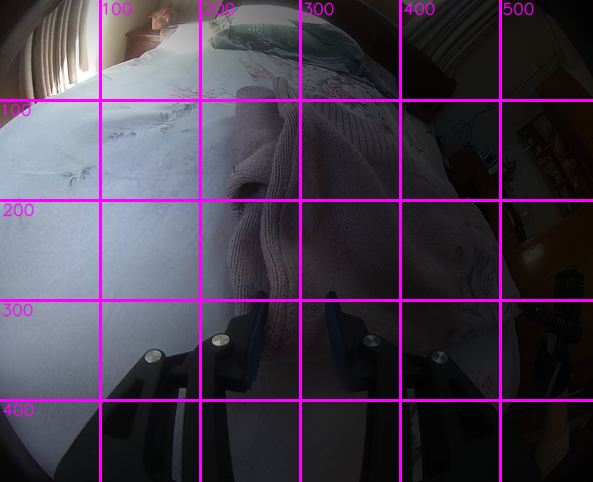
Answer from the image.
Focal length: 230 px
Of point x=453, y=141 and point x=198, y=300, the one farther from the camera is point x=453, y=141.
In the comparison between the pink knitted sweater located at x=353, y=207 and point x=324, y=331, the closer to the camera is point x=324, y=331.
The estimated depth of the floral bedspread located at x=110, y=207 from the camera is 5.3 in.
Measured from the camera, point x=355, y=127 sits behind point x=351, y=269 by 2.0 in.
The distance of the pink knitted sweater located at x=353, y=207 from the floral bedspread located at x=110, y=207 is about 7.5 in.
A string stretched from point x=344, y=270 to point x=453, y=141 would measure 99.2 in.
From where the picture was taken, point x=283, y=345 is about 4.2 in away.
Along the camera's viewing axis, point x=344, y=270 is 5.9 in out.
